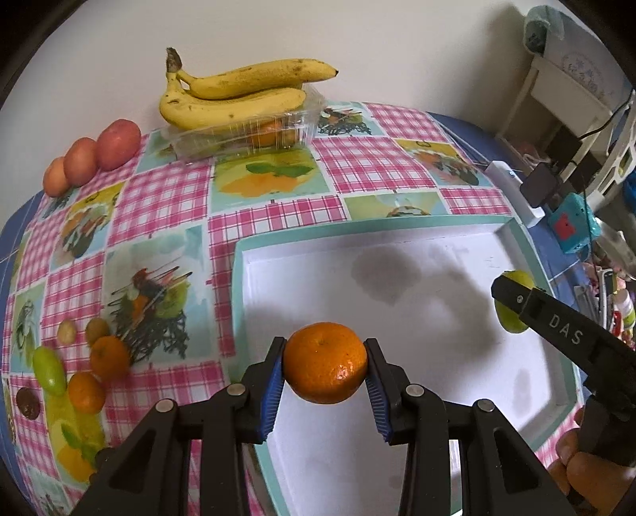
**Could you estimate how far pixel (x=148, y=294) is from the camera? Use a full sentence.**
The distance between the camera and pixel (x=148, y=294) comes out to 0.17 metres.

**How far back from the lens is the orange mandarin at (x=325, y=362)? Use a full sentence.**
The orange mandarin at (x=325, y=362) sits 0.09 metres from the camera.

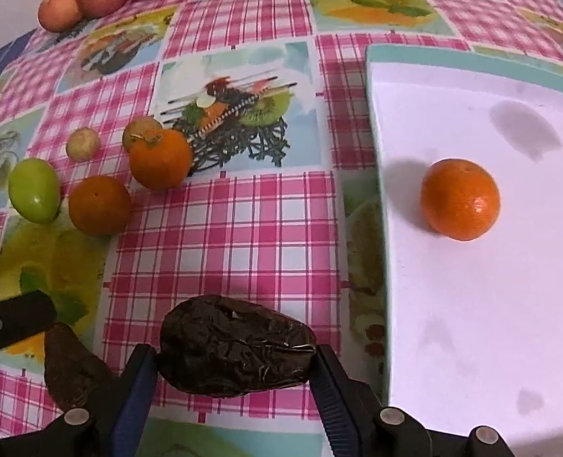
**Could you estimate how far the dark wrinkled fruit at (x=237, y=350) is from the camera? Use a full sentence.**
The distance between the camera and the dark wrinkled fruit at (x=237, y=350) comes out to 0.10 metres.

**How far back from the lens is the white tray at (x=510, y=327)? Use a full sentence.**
The white tray at (x=510, y=327) sits 0.13 metres from the camera.

